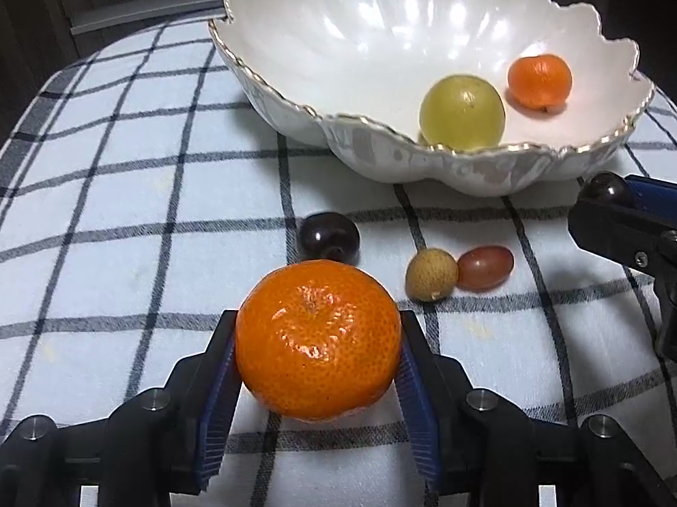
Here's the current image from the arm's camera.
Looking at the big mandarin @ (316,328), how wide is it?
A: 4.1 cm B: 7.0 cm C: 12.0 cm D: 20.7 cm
A

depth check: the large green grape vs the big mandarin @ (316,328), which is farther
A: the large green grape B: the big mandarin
A

